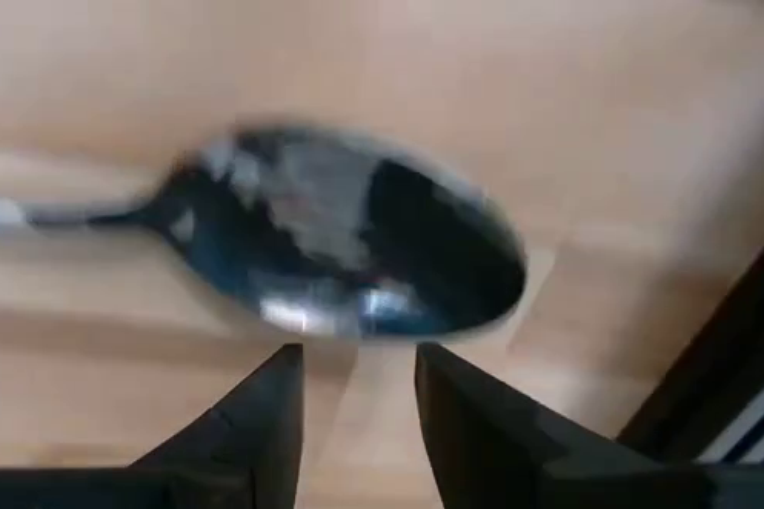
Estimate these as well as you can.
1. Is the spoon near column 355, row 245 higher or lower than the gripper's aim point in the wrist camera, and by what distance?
up 0.029 m
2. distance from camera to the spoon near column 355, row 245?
0.094 m
